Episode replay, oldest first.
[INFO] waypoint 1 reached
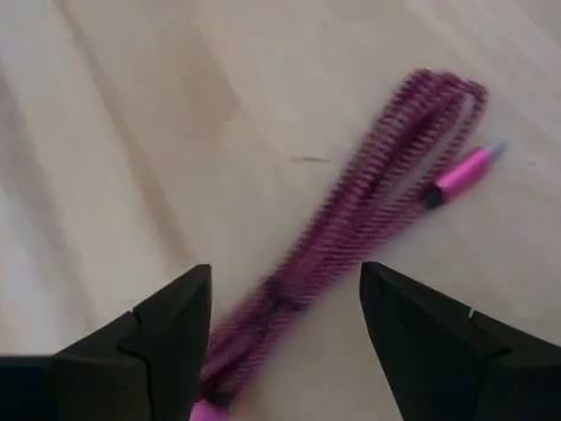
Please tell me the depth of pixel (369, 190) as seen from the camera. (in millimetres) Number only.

117

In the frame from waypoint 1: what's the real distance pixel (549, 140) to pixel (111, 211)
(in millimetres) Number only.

154

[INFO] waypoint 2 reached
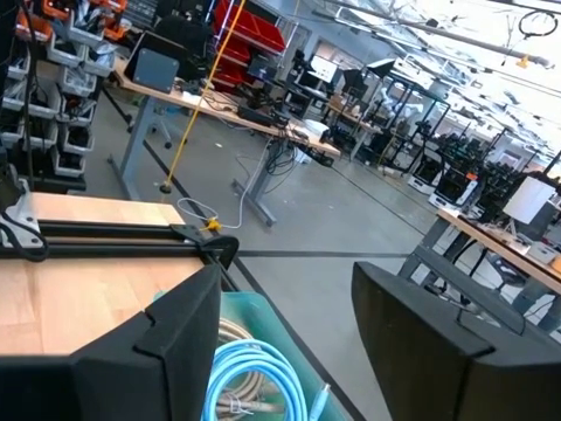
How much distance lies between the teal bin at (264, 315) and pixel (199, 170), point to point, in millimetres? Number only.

3079

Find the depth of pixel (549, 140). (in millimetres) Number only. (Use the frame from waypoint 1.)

119

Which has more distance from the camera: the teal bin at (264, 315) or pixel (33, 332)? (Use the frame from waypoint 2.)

teal bin at (264, 315)

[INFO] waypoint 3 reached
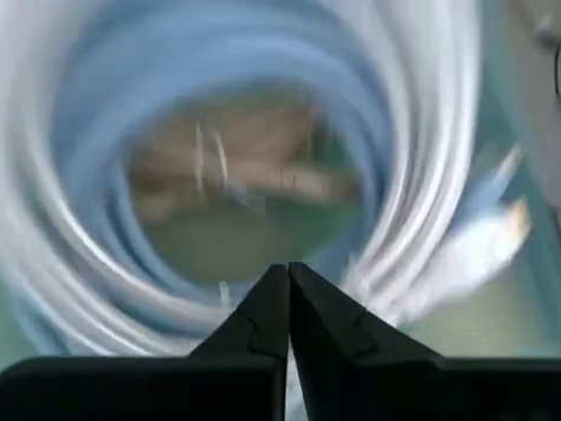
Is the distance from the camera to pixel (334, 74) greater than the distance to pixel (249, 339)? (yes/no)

Yes

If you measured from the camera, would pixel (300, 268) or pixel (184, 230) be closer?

pixel (300, 268)

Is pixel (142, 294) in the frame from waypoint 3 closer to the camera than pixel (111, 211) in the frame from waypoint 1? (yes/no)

Yes

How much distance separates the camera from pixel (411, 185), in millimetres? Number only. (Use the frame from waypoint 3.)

133

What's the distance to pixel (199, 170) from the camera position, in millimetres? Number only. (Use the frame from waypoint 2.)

3521

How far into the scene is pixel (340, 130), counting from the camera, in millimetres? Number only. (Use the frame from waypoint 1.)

133

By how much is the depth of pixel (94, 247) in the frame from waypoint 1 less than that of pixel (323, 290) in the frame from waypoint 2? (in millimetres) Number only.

2506

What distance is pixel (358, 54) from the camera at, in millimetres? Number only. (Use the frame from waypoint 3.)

137

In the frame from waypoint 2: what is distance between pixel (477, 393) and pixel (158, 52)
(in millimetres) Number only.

2252

